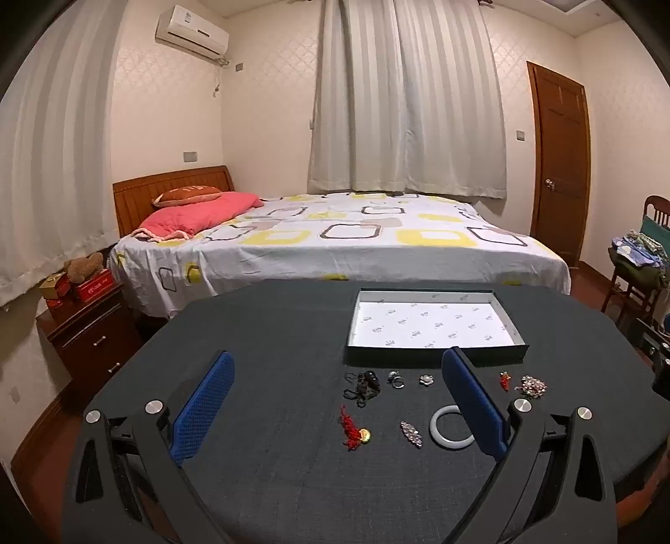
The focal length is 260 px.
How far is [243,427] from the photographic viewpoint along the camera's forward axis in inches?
11.59

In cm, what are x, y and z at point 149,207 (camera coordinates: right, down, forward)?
(-120.2, -45.9, 125.7)

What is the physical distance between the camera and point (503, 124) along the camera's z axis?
1509 mm

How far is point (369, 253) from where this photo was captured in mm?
759

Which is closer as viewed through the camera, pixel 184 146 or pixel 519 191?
pixel 184 146

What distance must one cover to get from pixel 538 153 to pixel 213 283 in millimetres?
2604

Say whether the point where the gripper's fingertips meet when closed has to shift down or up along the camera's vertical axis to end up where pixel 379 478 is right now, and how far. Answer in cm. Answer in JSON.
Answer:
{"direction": "down", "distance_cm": 19.1}

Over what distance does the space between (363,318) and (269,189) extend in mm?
1990

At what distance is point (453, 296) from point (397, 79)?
186.3 centimetres

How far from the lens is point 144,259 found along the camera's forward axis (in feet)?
2.989

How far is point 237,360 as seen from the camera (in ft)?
1.387

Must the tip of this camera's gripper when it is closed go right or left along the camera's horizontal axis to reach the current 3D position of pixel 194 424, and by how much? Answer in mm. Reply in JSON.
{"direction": "left", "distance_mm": 50}

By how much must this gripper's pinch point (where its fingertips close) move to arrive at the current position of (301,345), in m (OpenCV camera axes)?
(-0.069, 0.086, 0.334)

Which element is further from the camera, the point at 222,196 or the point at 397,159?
the point at 397,159

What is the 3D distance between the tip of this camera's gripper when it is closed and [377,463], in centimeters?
21.8

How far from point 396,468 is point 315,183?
209.0cm

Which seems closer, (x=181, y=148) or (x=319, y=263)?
(x=319, y=263)

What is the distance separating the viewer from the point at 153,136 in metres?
1.229

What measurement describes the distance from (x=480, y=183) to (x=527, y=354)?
72.99 inches

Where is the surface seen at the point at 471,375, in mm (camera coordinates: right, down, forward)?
(49, 36, 82)

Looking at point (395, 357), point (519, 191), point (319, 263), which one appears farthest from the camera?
point (519, 191)

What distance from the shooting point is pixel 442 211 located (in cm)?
130.5

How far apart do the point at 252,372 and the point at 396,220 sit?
0.888m

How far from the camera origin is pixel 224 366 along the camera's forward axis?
0.099 metres

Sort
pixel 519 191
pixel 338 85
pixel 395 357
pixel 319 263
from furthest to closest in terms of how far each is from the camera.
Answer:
pixel 519 191 → pixel 338 85 → pixel 319 263 → pixel 395 357

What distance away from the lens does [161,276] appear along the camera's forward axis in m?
0.912

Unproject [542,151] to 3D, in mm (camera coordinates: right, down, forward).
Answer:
(1817, -1150, 1525)
